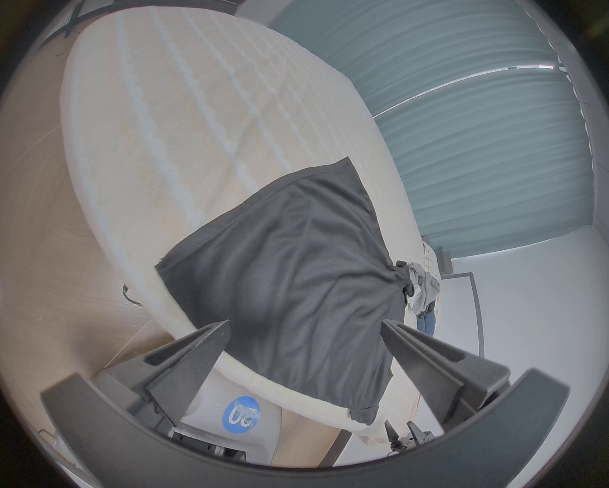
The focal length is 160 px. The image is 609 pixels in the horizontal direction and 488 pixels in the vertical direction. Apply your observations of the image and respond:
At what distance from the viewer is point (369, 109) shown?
115.9 centimetres

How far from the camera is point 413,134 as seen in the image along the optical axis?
1.103 meters

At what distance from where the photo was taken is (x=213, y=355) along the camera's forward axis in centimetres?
7.1

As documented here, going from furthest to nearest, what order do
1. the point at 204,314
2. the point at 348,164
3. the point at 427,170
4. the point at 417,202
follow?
the point at 417,202 > the point at 427,170 > the point at 348,164 > the point at 204,314

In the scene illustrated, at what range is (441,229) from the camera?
141.1 centimetres

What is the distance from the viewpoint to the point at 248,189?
177mm

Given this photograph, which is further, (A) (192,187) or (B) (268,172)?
(B) (268,172)

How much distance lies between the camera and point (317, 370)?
0.195m

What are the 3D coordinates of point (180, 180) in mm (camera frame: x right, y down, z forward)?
(-114, -58, 125)

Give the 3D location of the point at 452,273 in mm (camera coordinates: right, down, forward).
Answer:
(1537, 309, 1322)

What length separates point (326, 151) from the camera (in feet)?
1.042

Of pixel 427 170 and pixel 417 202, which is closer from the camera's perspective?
pixel 427 170

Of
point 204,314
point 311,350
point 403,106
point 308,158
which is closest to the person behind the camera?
point 204,314

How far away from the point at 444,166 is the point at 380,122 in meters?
0.693

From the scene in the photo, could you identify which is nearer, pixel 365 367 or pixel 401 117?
pixel 365 367

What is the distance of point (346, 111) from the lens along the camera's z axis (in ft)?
1.684

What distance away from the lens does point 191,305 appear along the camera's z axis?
0.377 ft

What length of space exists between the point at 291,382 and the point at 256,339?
0.085 meters

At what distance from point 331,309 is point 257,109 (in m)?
0.322

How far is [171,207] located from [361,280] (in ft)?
1.044

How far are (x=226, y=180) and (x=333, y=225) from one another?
17.7 centimetres

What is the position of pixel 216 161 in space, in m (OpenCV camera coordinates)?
(-0.093, -0.087, 0.152)

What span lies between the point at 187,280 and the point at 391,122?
68.31 inches
